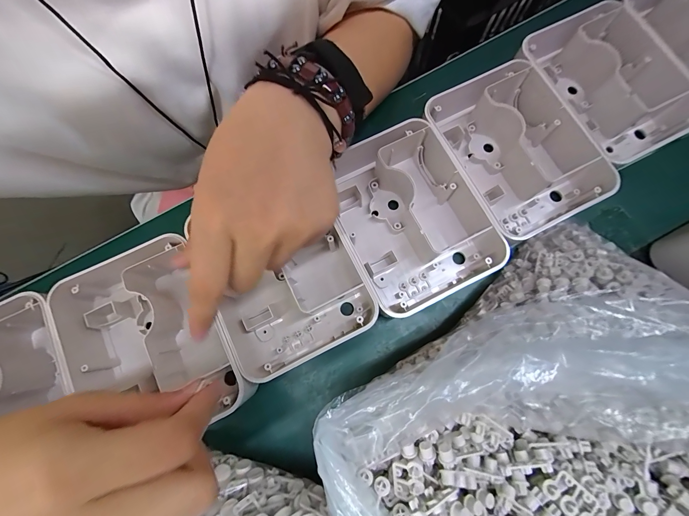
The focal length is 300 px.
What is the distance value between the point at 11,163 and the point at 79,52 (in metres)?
0.07

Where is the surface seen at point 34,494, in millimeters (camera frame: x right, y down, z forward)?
(-104, 80, 103)

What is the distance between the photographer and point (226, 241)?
0.14m

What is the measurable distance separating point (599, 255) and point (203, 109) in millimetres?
281

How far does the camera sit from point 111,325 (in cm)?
23.3

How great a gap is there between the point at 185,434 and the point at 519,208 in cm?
26.7

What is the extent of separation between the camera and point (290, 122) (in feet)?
0.52

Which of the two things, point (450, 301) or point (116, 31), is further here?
point (450, 301)

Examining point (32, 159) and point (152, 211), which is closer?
point (32, 159)

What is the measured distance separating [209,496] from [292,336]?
114 millimetres

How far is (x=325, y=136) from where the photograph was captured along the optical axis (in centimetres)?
17.3

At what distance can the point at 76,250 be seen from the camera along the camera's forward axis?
1042 millimetres

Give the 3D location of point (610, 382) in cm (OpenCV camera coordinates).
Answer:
(11.6, 5.4, 13.3)

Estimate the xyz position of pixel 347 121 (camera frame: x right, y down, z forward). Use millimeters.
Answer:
(2, -80, 179)

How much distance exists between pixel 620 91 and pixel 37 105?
38.3cm

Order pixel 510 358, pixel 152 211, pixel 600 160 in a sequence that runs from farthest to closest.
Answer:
1. pixel 152 211
2. pixel 600 160
3. pixel 510 358

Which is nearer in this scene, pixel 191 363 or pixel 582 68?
pixel 191 363

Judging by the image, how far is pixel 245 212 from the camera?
140 millimetres

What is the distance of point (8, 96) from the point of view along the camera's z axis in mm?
154

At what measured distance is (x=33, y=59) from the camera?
0.499 feet

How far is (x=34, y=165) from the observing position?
18.3cm

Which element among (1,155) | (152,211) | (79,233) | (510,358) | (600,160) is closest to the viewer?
(510,358)
